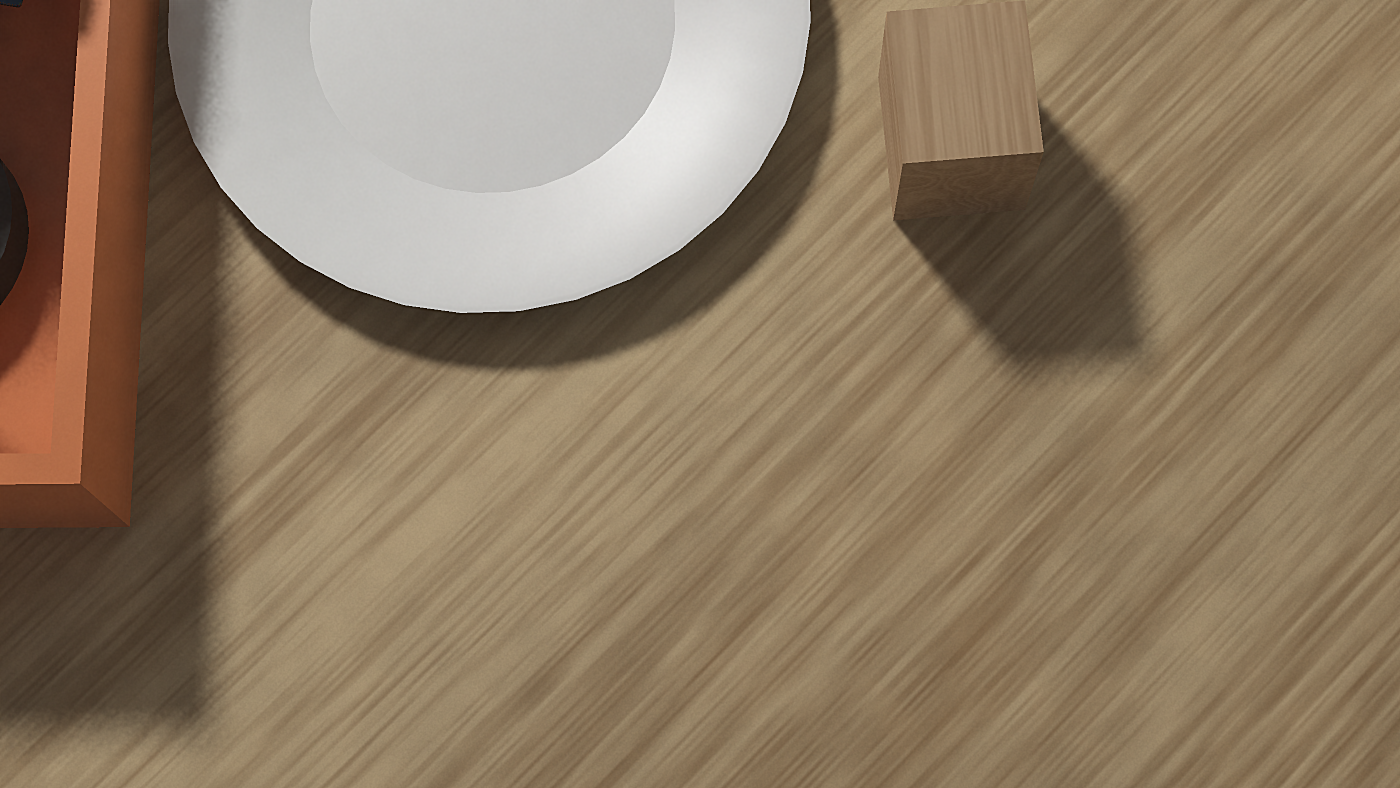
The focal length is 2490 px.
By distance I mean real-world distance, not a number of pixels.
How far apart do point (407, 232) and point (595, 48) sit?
4.34 inches

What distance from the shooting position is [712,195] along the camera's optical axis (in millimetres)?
992

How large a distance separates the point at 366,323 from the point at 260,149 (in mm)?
83

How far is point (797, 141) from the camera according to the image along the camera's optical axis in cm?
101.6

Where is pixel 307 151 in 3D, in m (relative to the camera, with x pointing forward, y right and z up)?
(1.008, -0.159, 0.098)

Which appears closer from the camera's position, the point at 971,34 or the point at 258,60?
the point at 971,34

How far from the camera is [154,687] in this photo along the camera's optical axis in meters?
0.962

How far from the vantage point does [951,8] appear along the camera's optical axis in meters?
0.959

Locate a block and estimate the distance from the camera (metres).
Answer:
(959, 110), 0.948 metres

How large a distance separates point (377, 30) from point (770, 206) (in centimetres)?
17.9

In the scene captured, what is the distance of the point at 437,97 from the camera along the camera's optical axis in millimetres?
1019

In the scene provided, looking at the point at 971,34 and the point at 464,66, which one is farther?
the point at 464,66

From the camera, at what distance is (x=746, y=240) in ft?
3.297

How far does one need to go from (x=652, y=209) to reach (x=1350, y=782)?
1.143 ft

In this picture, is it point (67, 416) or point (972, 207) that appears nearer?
point (67, 416)

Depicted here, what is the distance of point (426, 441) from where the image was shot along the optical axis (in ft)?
3.234

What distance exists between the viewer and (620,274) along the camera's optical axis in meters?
0.982

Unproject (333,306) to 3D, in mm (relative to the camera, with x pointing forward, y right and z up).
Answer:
(1001, -147, 35)
